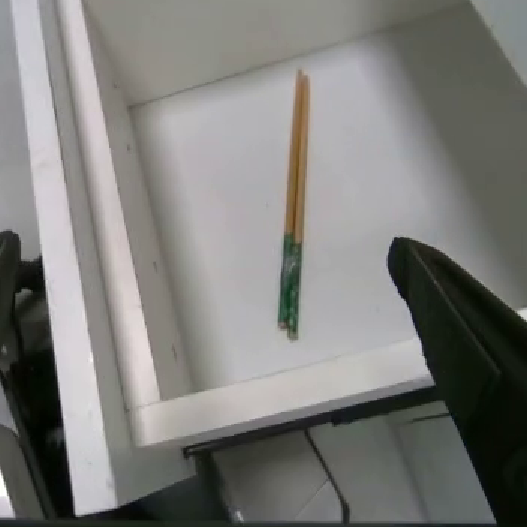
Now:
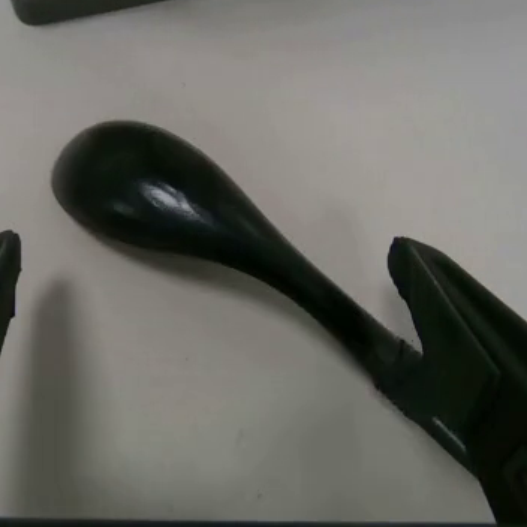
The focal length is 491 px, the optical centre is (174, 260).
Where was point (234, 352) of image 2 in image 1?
out of view
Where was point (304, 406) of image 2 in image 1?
out of view
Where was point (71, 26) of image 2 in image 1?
out of view
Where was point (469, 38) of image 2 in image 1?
out of view
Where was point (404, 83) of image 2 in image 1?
out of view
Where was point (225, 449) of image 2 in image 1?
out of view
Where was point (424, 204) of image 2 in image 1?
out of view
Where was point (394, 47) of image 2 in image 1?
out of view
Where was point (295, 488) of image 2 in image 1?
out of view
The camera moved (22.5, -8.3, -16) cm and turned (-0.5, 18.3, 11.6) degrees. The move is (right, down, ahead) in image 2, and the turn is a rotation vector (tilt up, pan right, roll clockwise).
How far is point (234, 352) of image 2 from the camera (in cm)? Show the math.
Match in image 1: out of view, so can't triangulate
Estimated depth ≈ 12.1 cm
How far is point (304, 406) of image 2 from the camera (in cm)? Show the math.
Match in image 1: out of view, so can't triangulate
Estimated depth ≈ 11.9 cm
